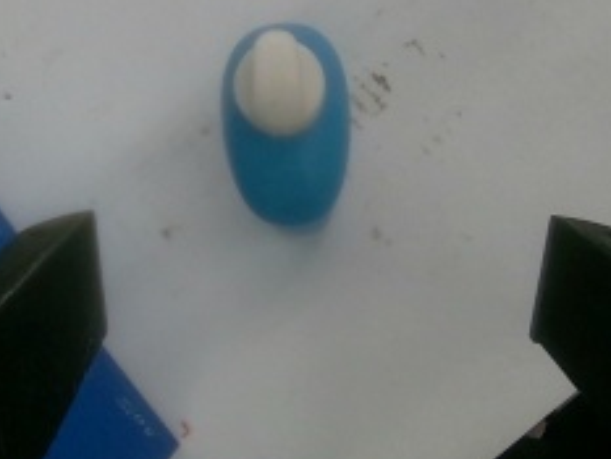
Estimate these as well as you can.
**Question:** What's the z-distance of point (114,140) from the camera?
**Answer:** 0.393m

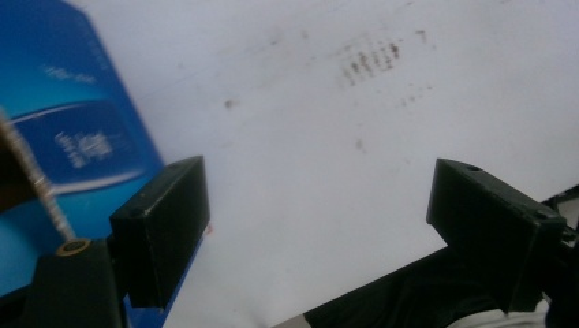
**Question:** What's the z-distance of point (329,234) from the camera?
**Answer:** 0.335m

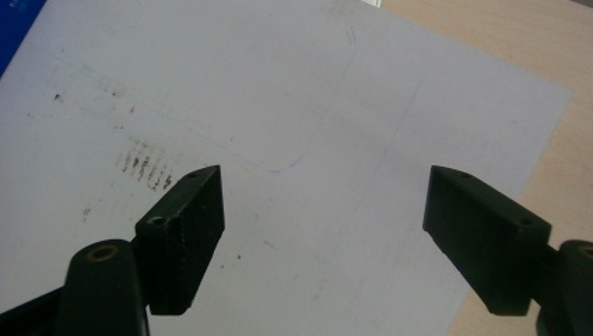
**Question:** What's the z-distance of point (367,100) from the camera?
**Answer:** 0.301m

